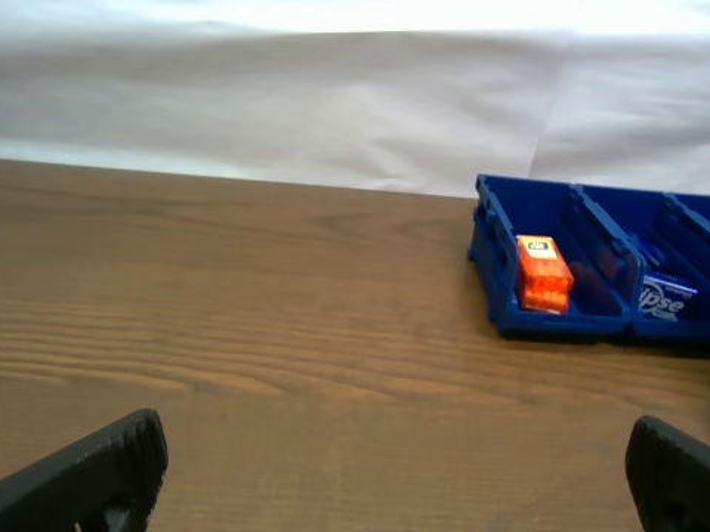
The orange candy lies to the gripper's right.
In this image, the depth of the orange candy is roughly 402 millimetres.
